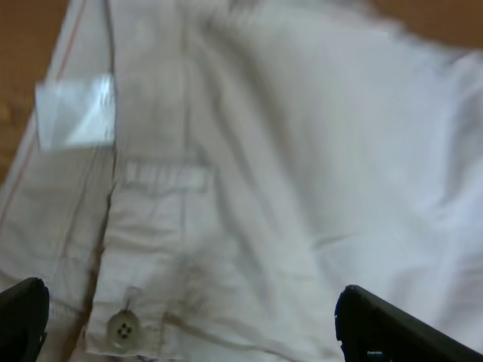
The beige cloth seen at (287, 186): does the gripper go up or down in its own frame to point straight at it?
It's down in the gripper's frame.
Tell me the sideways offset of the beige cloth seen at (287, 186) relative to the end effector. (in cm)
5.9 cm right, more or less.
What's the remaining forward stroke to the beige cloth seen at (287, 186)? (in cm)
Close to 11.6 cm.
